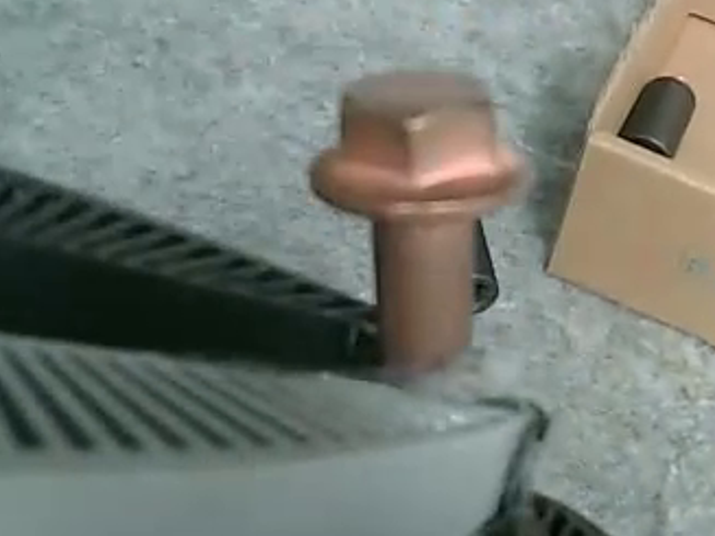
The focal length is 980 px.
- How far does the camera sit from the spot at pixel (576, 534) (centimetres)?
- 11.4 cm
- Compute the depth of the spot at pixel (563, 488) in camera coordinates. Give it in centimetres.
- 23.3 cm
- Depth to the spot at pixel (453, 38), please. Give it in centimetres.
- 35.7 cm
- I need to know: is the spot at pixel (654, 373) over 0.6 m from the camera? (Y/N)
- N
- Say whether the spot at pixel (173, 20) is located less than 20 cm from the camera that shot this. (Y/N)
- N
